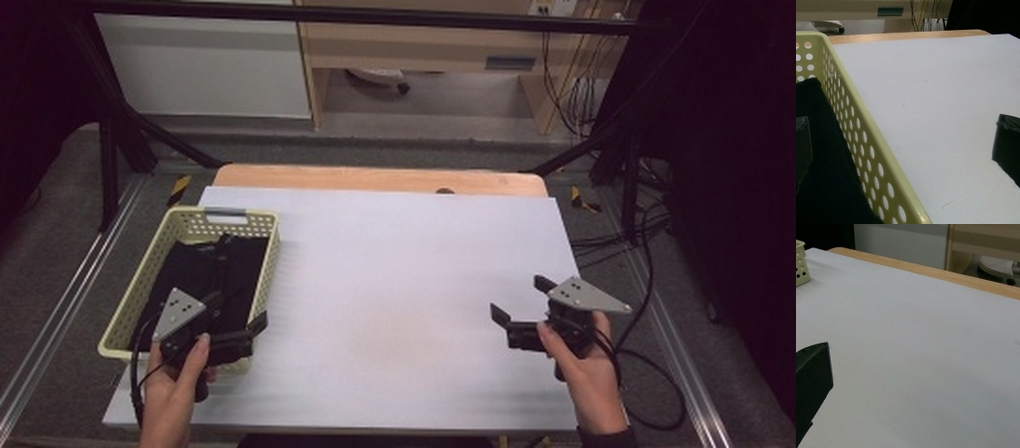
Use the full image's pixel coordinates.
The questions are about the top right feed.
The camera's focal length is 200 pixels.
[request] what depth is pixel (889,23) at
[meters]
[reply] roughly 2.024 meters
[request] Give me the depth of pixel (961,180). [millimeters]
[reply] roughly 223 millimeters
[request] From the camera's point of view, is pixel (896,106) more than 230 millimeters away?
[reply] yes
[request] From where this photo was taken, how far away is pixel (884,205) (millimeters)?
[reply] roughly 134 millimeters
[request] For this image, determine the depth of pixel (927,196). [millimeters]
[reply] roughly 200 millimeters
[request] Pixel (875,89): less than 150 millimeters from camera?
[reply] no
